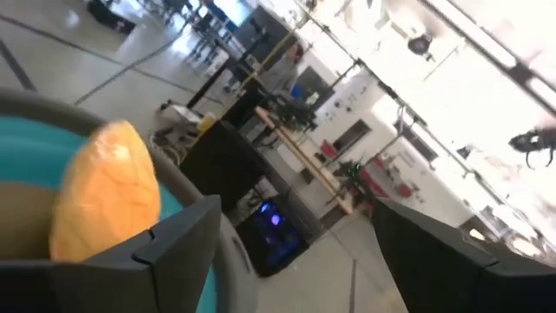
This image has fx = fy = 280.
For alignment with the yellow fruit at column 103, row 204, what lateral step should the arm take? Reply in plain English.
9.4 cm to the left, approximately.
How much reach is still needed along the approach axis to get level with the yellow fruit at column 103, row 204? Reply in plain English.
Still 2.3 cm.
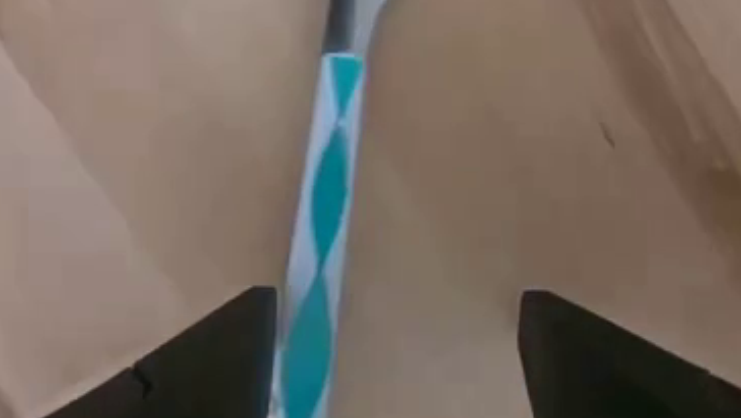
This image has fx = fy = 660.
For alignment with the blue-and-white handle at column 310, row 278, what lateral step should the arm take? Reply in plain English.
1.7 cm to the left, approximately.
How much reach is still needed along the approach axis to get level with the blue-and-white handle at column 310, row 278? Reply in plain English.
Still 0.7 cm.
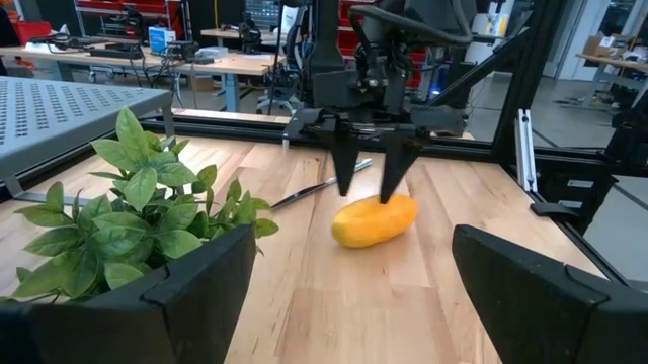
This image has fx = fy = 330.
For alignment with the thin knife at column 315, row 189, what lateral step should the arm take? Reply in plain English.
2.8 cm to the left, approximately.
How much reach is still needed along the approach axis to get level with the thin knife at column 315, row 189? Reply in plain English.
Still 35.7 cm.
